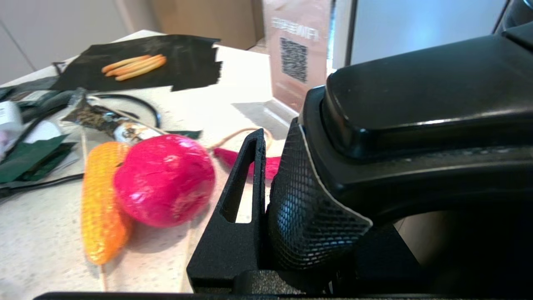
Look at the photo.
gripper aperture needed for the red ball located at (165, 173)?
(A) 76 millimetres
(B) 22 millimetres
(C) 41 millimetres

A

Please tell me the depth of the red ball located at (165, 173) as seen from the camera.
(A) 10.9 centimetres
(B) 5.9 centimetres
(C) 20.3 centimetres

C

